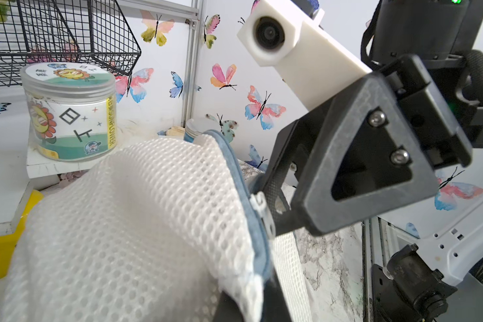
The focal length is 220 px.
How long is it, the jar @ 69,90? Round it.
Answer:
11 centimetres
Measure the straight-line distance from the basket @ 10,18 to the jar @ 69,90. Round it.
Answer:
31 centimetres
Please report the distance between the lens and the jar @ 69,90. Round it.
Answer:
22 centimetres
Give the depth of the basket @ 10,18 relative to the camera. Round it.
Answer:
38 centimetres
